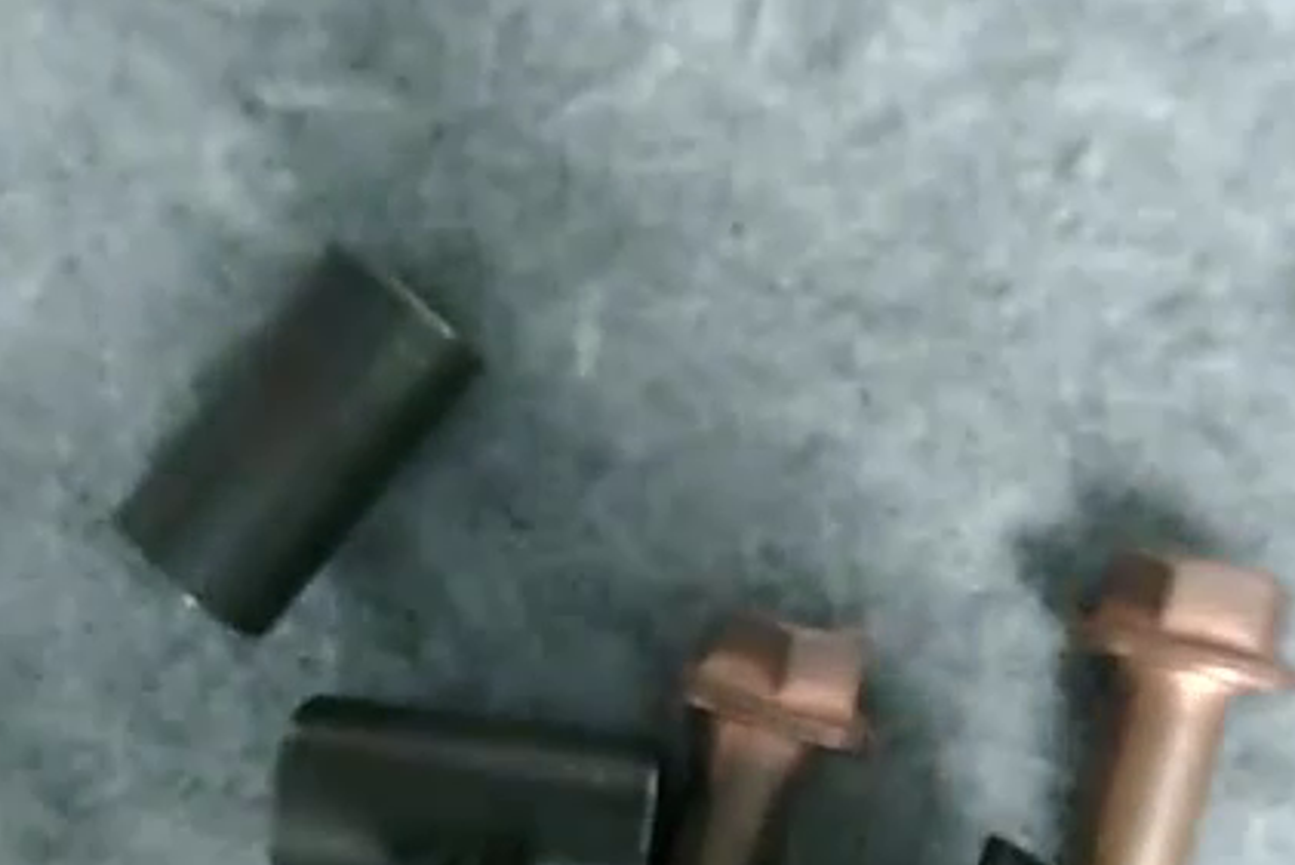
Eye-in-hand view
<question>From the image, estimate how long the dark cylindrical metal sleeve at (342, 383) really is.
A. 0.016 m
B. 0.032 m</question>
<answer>B</answer>
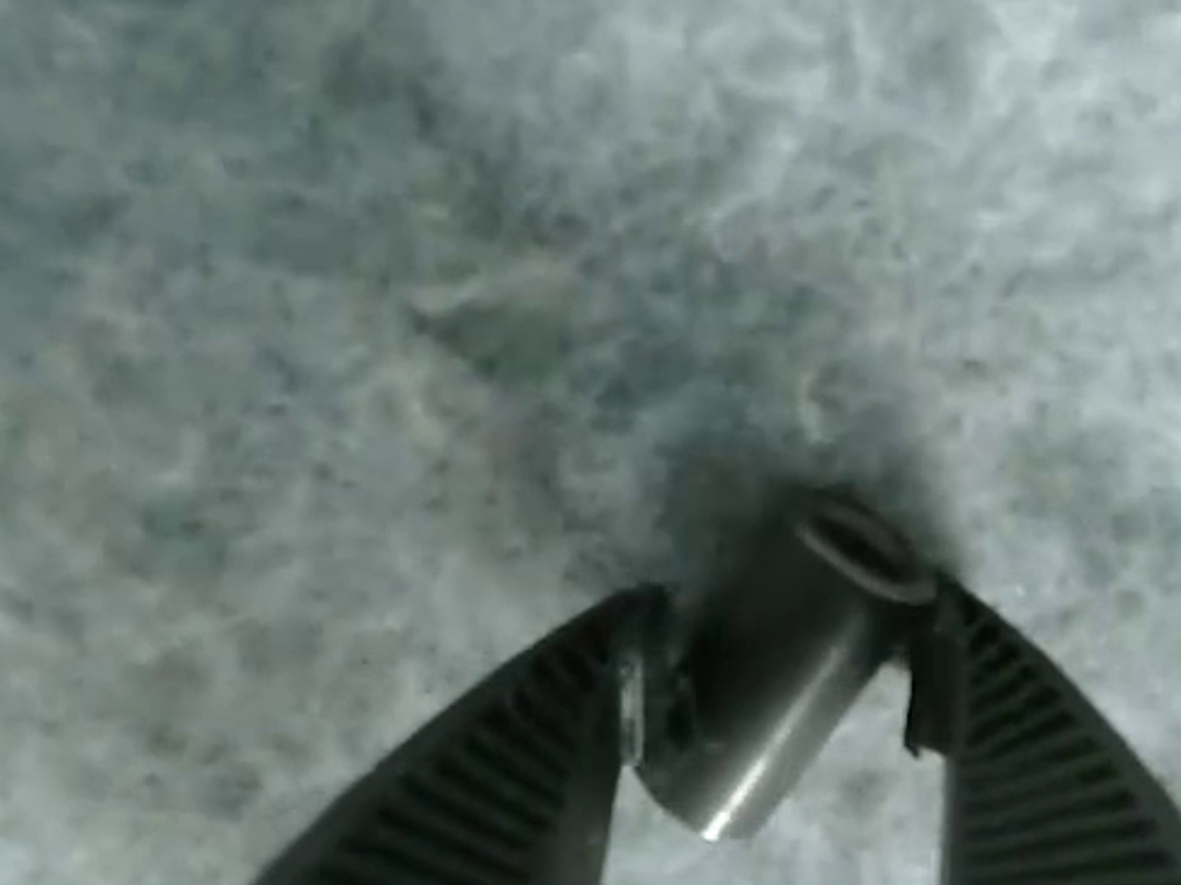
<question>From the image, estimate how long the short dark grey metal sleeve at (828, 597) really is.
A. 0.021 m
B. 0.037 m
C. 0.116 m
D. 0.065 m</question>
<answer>B</answer>
